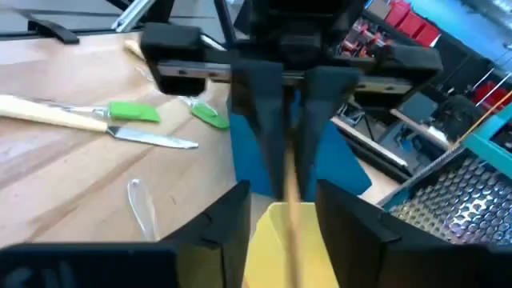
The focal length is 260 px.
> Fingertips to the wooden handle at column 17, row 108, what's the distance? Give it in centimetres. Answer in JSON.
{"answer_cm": 27.8}
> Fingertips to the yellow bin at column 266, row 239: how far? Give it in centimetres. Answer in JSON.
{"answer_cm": 12.5}
